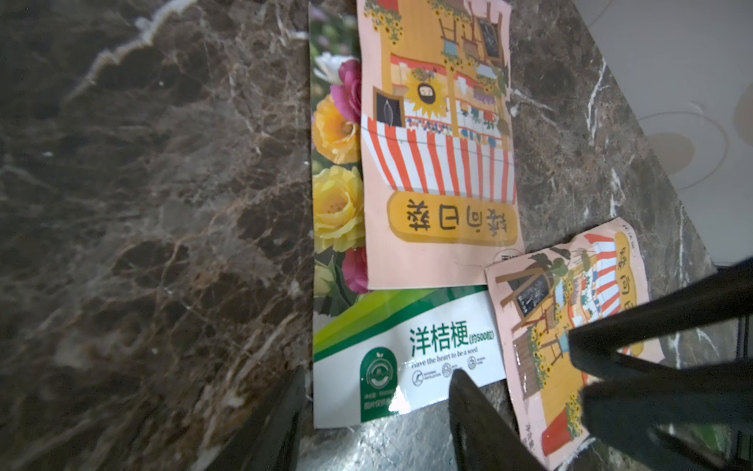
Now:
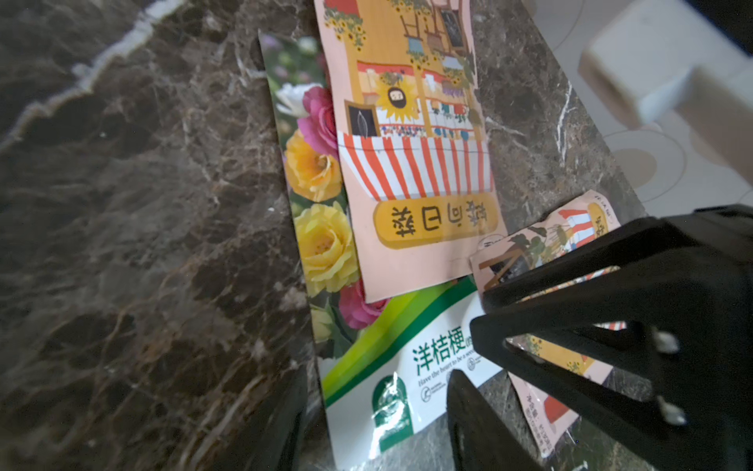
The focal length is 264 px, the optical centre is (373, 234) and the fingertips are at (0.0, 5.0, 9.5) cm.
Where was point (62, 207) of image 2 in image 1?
[129, 145]
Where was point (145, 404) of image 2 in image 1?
[197, 324]
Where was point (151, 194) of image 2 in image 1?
[202, 140]
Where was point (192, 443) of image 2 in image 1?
[236, 363]
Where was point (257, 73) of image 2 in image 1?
[295, 34]
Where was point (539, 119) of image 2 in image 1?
[570, 95]
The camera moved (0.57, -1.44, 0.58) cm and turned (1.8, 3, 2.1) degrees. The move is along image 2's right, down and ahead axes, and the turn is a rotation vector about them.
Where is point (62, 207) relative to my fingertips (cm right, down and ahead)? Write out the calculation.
Match in image 1: (129, 145)
Lens distortion: small, but non-square pixels can throw off triangulation
Depth by eye ~ 7.9 cm
Right of the camera = (x - centre x) * depth / focal length = (62 - 373) * 7.9 / 264 = -9.3 cm
Down from the camera = (y - centre y) * depth / focal length = (207 - 234) * 7.9 / 264 = -0.8 cm
From the fingertips = (right, down, depth) - fingertips = (-9.3, -0.8, 7.9) - (0.0, 5.0, 9.5) = (-9.3, -5.8, -1.6) cm
Between the fingers? no
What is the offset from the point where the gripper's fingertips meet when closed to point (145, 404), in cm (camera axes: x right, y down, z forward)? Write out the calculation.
Match in image 1: (197, 324)
Lens distortion: small
Without the rotation = (197, 324) rotated by (-1.8, -3, -2.1) degrees = (178, 344)
Shift in y = 344 - 404 = -60 px
Pixels from centre = 344 - 234 = 110 px
Depth = (focal length * move down - pixels from centre * move ahead) / shift = (264 * (-1.44) - 110 * 0.58) / (-60) = (-380.16 - 63.8) / (-60) = -443.96 / (-60) = 7.4 cm
Right of the camera ~ -6.4 cm
Down from the camera ~ 4.4 cm
From the fingertips = (right, down, depth) - fingertips = (-6.4, 4.4, 7.4) - (0.0, 5.0, 9.5) = (-6.4, -0.6, -2.1) cm
Between the fingers? no
